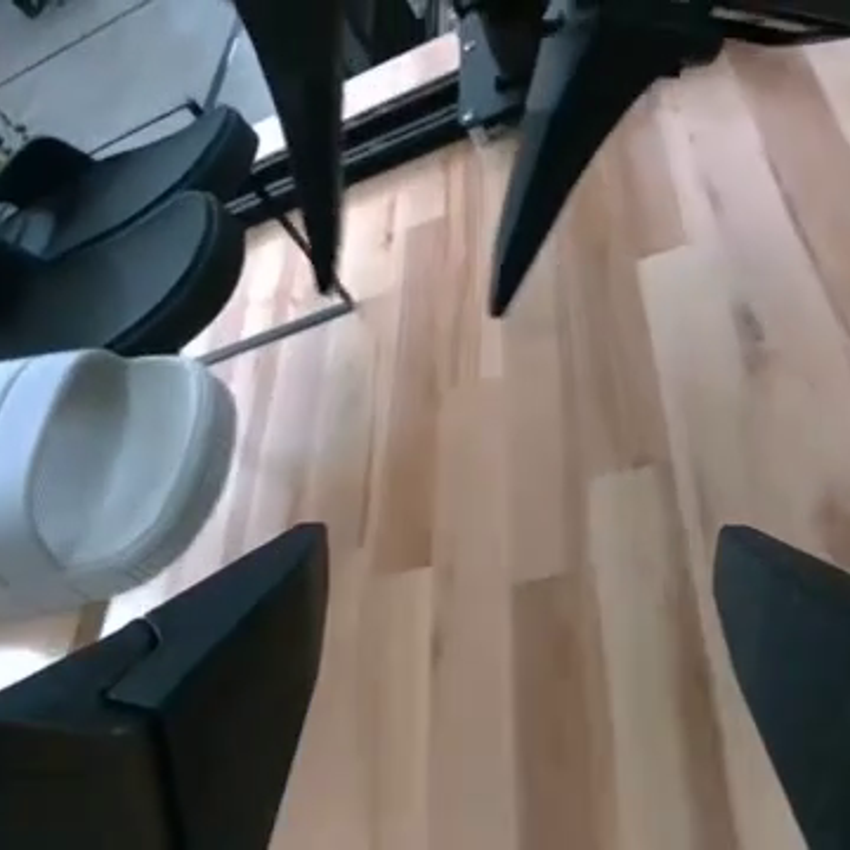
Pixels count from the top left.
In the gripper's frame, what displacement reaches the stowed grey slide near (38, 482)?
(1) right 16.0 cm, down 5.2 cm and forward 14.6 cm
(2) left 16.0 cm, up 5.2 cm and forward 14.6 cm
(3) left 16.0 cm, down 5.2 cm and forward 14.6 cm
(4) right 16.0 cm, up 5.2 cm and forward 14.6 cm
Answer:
3
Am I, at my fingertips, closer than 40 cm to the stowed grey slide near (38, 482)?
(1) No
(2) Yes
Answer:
2
